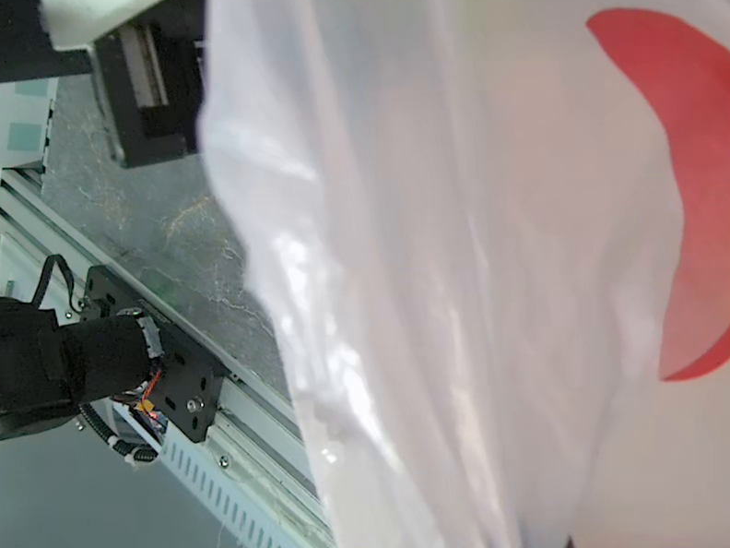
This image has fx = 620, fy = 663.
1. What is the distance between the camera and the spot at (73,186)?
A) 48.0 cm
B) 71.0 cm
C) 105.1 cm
B)
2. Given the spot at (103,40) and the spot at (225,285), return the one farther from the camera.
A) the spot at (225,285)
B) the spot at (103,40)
A)
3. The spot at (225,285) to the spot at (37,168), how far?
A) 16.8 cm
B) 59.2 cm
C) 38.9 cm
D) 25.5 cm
C)
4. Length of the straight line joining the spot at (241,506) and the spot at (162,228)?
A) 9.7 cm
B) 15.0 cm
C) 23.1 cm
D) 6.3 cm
C)
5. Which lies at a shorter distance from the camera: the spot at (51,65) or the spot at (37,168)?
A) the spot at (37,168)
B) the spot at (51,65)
B)
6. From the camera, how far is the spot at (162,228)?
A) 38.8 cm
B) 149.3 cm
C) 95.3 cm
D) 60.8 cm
D)
